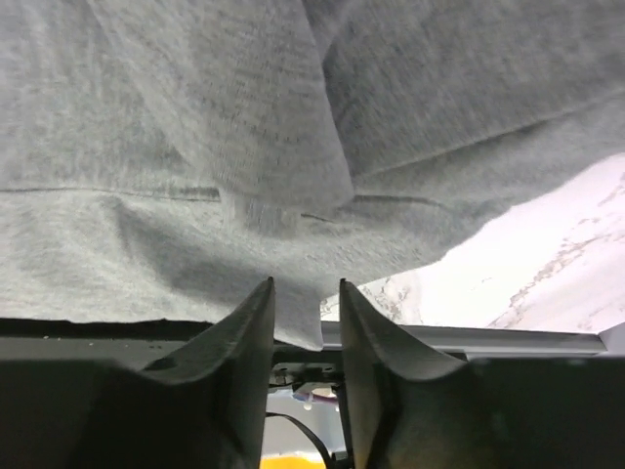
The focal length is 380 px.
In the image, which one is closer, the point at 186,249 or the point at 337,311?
the point at 337,311

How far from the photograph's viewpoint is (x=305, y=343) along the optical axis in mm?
211

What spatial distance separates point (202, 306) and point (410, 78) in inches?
6.38

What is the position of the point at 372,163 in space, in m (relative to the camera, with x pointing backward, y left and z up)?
(-0.134, -0.022, 0.025)

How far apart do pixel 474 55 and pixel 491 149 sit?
1.62 inches

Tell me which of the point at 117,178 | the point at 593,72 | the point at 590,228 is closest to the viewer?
the point at 593,72

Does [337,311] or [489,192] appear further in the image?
[489,192]

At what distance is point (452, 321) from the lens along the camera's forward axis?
30.1cm

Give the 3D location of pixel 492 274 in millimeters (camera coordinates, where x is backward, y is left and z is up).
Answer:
(-241, -115, -25)

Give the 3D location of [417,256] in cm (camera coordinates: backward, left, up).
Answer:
(-19.8, -5.5, -1.1)

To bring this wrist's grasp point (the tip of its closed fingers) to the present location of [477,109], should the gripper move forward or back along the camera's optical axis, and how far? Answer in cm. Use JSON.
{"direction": "back", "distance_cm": 3.5}

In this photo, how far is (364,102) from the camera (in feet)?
0.391

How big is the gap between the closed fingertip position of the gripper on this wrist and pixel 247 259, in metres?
0.049

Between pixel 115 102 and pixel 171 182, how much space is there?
3.4cm

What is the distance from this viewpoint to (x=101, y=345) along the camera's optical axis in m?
0.240

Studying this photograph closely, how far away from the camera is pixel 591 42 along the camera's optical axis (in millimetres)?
99

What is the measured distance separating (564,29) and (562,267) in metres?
0.193

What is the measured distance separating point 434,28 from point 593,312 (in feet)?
1.111

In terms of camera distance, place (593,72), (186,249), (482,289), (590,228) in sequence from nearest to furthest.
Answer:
1. (593,72)
2. (186,249)
3. (590,228)
4. (482,289)

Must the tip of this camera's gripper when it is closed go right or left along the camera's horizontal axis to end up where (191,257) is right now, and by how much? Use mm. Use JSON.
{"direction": "left", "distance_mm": 54}

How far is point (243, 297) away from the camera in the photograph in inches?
8.12

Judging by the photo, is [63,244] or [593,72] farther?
[63,244]

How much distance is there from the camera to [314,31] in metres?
0.098

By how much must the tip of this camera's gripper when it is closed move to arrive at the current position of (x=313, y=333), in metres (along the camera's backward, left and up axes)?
(-0.064, -0.004, -0.034)

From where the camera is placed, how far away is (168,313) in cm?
22.0

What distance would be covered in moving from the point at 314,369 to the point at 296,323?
0.137 meters

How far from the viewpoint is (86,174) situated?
127mm
